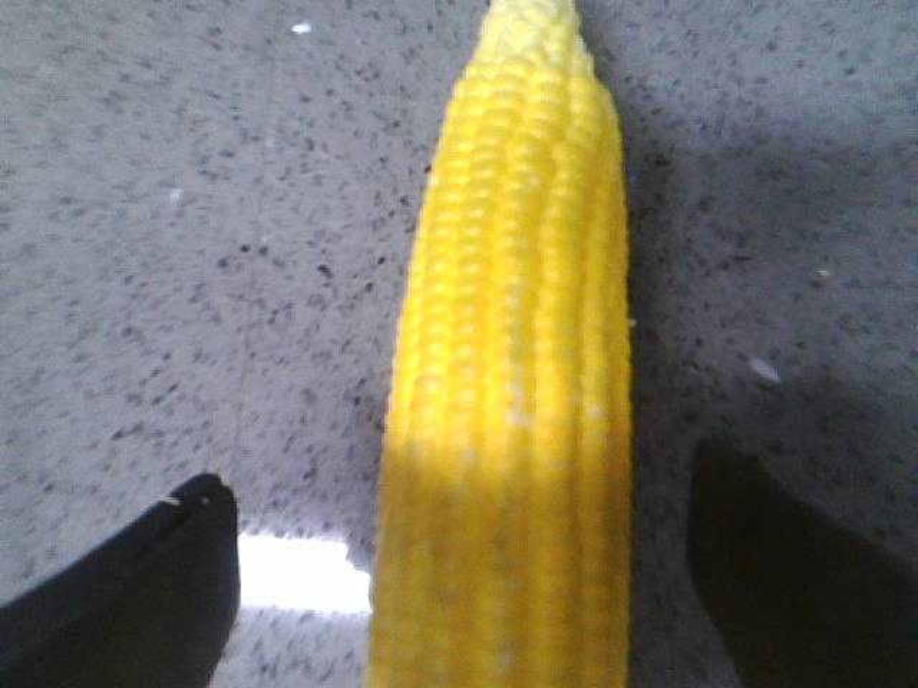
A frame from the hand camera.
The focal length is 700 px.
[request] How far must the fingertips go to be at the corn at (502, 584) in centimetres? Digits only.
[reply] 1
